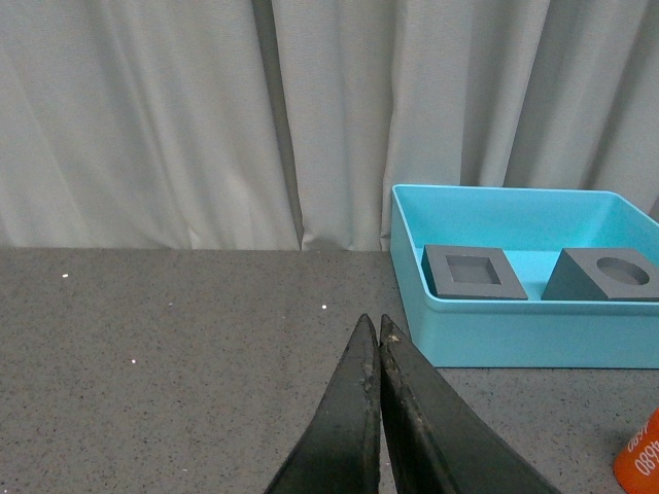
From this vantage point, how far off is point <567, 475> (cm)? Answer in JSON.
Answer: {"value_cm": 34.3}
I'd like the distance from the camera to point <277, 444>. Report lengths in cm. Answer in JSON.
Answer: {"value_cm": 36.1}
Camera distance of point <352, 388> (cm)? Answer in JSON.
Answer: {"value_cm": 7.3}
